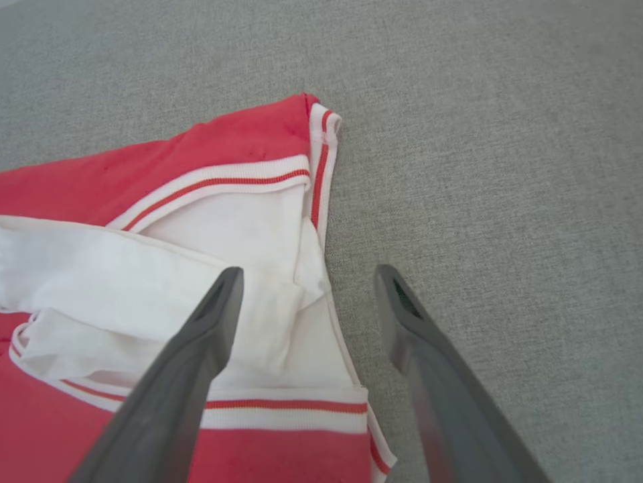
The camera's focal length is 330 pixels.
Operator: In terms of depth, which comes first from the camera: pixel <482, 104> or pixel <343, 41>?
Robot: pixel <482, 104>
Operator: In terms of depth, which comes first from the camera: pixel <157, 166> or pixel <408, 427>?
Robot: pixel <408, 427>
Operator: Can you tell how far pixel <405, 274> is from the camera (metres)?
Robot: about 0.148m
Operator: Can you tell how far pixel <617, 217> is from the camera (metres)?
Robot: about 0.147m
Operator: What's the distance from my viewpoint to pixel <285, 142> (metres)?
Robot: about 0.159m
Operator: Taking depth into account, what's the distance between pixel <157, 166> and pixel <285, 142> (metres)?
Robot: about 0.071m
